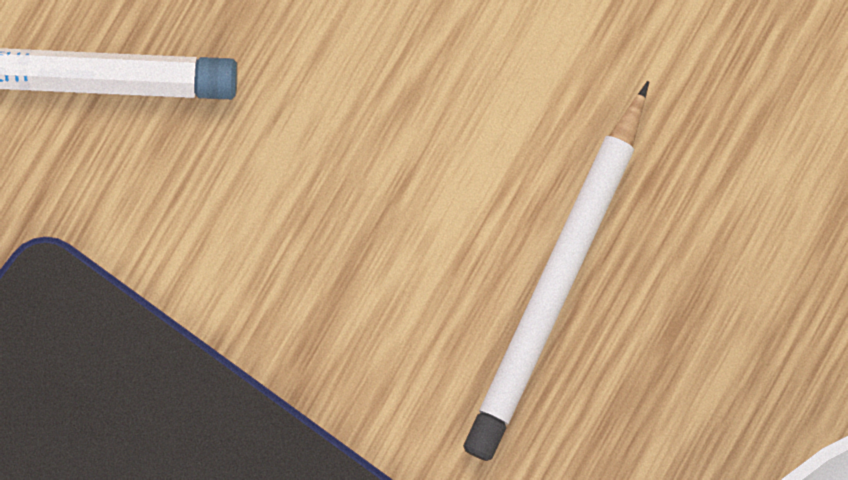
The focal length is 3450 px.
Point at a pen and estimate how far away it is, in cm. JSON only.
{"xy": [554, 284], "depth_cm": 89.3}
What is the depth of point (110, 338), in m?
0.891
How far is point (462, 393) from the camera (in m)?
0.896
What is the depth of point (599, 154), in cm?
90.2
